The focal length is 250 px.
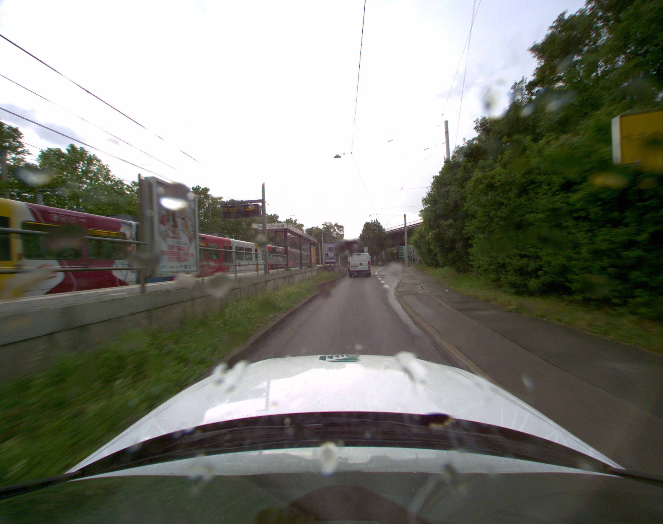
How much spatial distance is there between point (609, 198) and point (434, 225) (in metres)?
12.4

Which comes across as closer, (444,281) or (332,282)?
(444,281)

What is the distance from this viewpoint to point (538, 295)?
6533 mm

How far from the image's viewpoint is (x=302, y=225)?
72.9 metres

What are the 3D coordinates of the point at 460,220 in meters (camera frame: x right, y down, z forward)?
(6.09, -1.92, 12.13)

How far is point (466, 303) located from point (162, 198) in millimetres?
7928

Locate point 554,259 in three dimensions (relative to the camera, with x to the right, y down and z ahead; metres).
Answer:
(4.71, -0.02, 5.35)

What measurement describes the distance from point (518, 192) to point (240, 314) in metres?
7.37

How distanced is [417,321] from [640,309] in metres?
3.66

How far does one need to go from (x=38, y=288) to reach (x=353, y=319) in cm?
941

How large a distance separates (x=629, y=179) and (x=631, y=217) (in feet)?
2.06

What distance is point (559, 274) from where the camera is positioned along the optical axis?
5.68 m

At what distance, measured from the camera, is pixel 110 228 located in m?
9.69

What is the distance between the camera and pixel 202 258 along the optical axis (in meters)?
6.10

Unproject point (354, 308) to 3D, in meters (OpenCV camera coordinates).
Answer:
(0.59, 1.50, 7.92)

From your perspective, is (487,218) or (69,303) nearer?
(69,303)

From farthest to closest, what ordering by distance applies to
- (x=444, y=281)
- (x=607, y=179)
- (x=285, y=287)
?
(x=444, y=281) > (x=285, y=287) > (x=607, y=179)

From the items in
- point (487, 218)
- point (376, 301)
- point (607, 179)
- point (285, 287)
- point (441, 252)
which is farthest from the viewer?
point (441, 252)

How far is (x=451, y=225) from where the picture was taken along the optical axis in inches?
474

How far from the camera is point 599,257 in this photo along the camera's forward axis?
4750mm

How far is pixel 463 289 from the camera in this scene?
379 inches

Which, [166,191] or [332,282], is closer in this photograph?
[166,191]

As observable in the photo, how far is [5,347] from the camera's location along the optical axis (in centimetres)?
248
